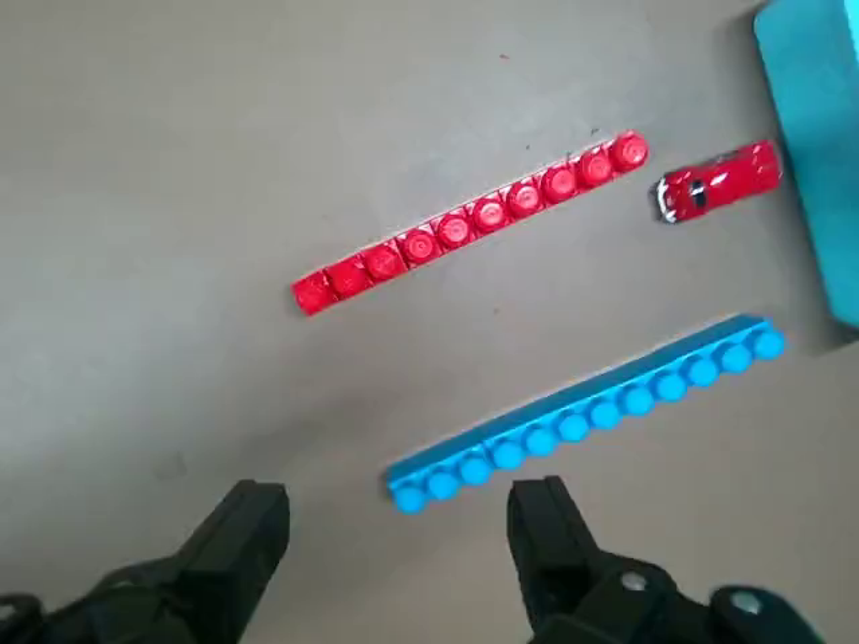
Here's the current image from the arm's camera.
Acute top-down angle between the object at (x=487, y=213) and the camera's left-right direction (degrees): 24
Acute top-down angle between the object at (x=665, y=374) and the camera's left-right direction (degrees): 23
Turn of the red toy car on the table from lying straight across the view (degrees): 22
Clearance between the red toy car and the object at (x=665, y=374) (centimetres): 10
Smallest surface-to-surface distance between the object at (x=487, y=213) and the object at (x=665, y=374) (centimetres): 16
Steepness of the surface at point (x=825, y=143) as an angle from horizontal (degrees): 85
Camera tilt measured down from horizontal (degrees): 79
